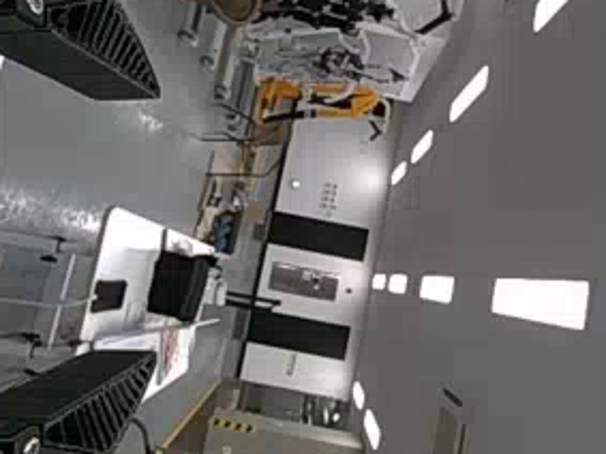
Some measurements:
Query: dist the point at column 270, row 11 to the point at column 371, row 279 (m)?
Result: 6.38
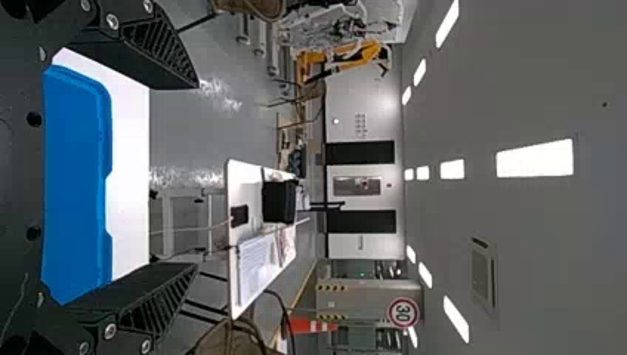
Query: dist the point at column 293, row 222 to the point at column 361, row 293 (m)?
Result: 6.54
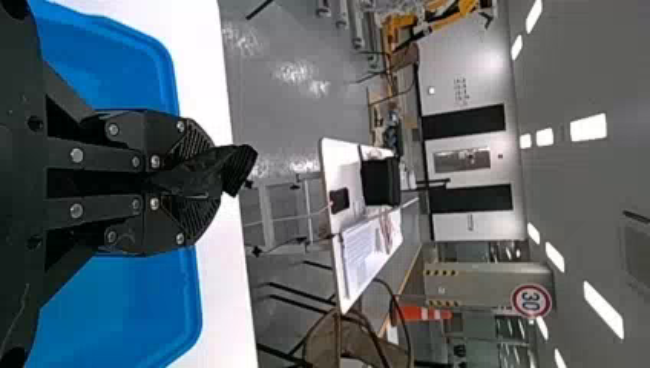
Query: dist the point at column 426, row 132 to the point at column 480, row 94 (m)?
Result: 1.59
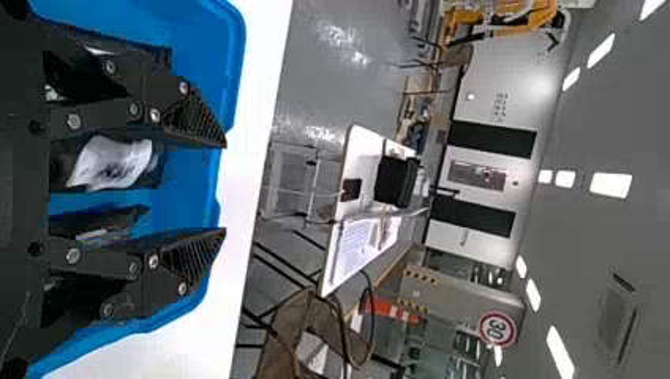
Query: dist the point at column 468, row 111 to the point at column 432, row 240 (m)?
Result: 3.39
